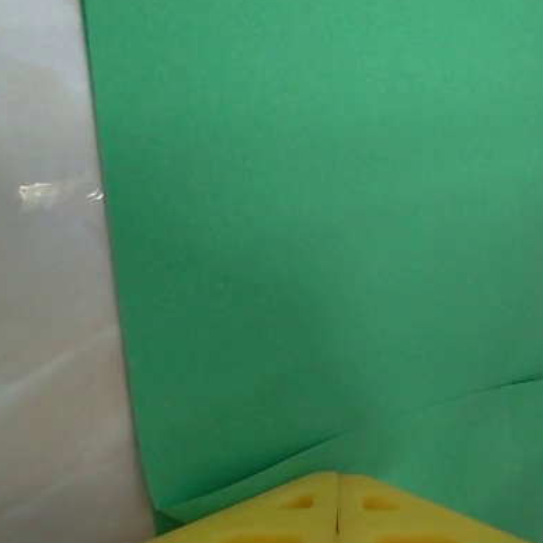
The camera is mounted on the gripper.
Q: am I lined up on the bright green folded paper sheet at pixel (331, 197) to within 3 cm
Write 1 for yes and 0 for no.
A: 0
